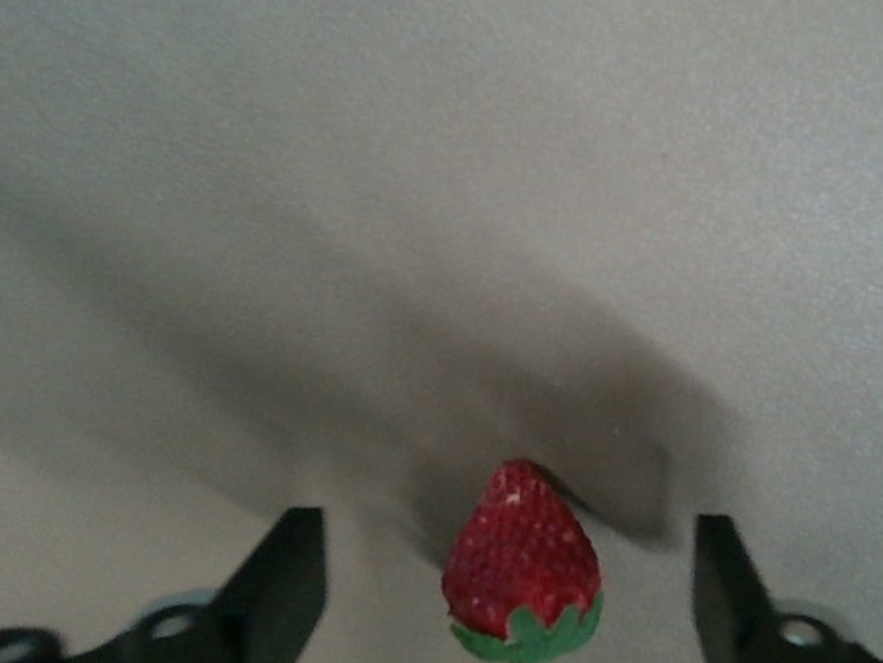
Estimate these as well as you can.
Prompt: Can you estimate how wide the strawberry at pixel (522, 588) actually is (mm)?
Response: around 28 mm

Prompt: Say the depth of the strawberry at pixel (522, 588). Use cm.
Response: around 13.3 cm

